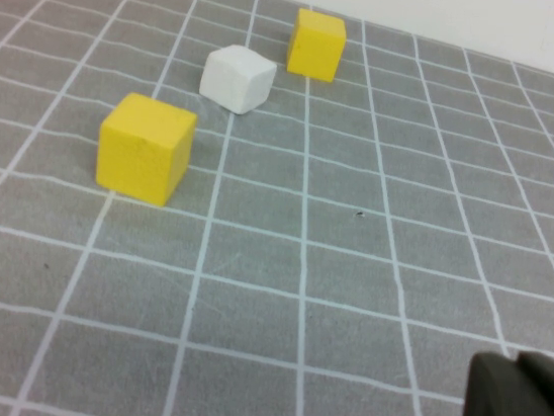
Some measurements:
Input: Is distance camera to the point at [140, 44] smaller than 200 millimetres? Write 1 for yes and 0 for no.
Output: 0
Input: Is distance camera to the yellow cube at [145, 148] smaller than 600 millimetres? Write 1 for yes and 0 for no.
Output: 1
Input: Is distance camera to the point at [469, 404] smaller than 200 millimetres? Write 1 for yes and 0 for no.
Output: 1
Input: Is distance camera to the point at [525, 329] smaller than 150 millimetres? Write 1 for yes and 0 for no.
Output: 0
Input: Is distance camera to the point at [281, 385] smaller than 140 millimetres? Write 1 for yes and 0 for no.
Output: 0
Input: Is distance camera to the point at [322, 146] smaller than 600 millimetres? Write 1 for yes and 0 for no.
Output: 1
